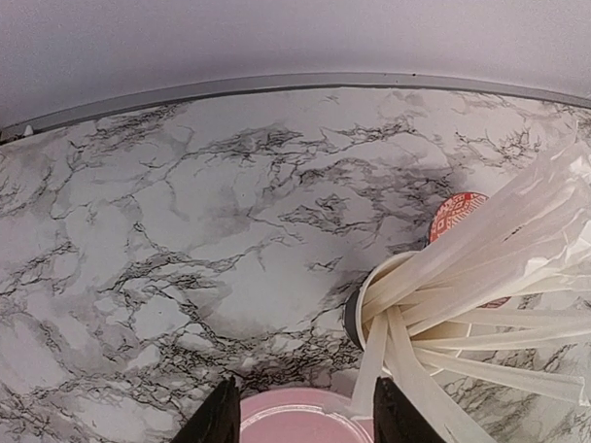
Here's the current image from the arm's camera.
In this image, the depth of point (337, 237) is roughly 32.8 centimeters.
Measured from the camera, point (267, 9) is 29.2 centimeters away.
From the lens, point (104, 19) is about 25.4 centimeters away.
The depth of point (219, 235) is 31.9 centimeters.
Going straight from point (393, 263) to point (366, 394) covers 10.8 centimeters.
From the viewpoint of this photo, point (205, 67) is 36.1 centimeters away.
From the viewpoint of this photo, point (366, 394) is 13.3 centimeters away.
